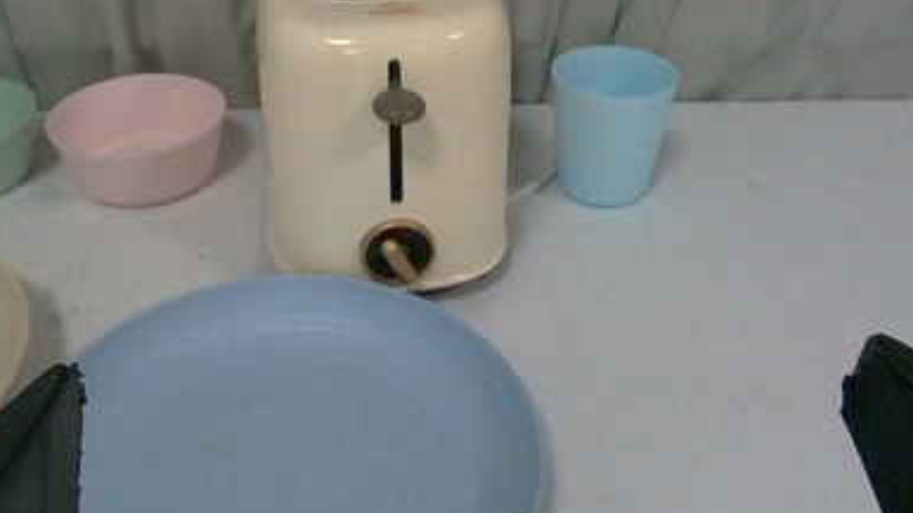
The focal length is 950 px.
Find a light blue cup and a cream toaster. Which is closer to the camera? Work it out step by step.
Light blue cup: at (594, 114), depth ≈ 56.2 cm
Cream toaster: at (384, 83), depth ≈ 44.7 cm
Compare the depths: 44.7 < 56.2
Closer: cream toaster
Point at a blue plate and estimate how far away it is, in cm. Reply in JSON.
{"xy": [315, 450], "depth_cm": 42.7}
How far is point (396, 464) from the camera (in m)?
0.419
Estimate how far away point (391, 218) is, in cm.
48.4
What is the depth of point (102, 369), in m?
0.451
